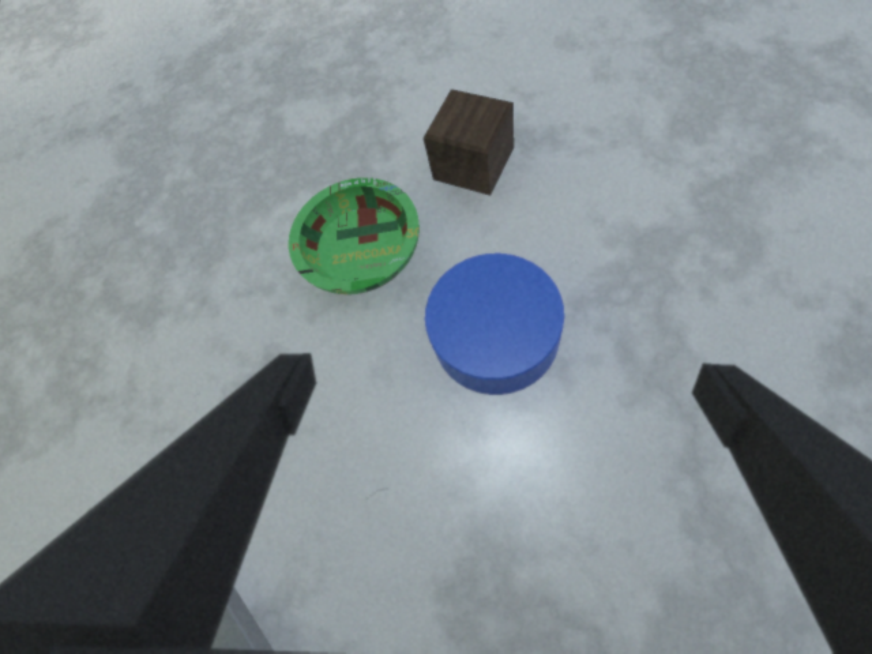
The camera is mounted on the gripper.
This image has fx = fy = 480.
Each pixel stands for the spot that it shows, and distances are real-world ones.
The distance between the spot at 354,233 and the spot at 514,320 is 8.7 cm.
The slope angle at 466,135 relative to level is 1 degree.
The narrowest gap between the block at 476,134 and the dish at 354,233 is 1.7 cm.
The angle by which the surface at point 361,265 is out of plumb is 90 degrees.
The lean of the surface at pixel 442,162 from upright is 0 degrees.
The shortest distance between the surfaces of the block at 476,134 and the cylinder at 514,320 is 4.1 cm.
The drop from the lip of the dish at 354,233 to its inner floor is 1.0 cm.
